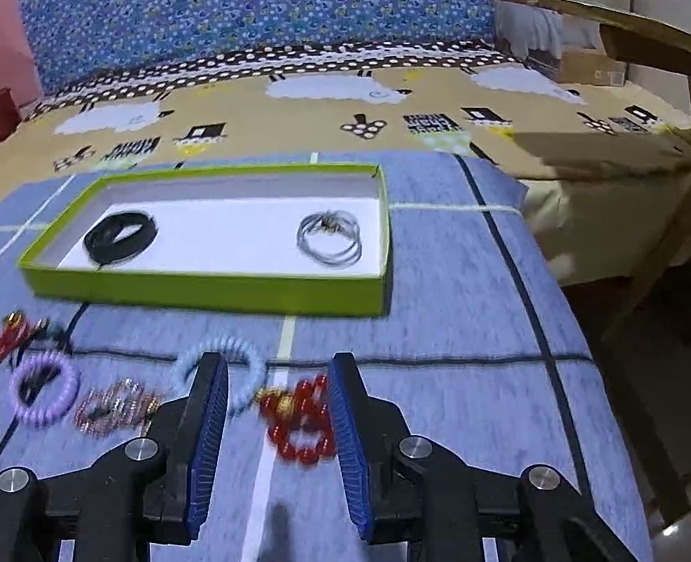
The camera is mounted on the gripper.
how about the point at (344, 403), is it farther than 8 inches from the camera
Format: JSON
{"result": false}
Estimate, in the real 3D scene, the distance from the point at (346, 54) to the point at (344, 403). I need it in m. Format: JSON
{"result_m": 1.32}
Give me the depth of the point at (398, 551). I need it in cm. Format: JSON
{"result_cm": 16}
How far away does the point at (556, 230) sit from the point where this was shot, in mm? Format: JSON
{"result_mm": 575}
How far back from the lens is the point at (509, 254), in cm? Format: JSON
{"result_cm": 31}
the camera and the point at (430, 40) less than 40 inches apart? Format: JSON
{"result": false}
